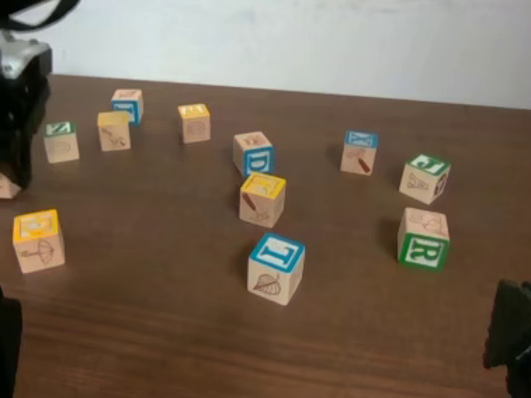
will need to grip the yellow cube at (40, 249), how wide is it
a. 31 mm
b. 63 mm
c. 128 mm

a

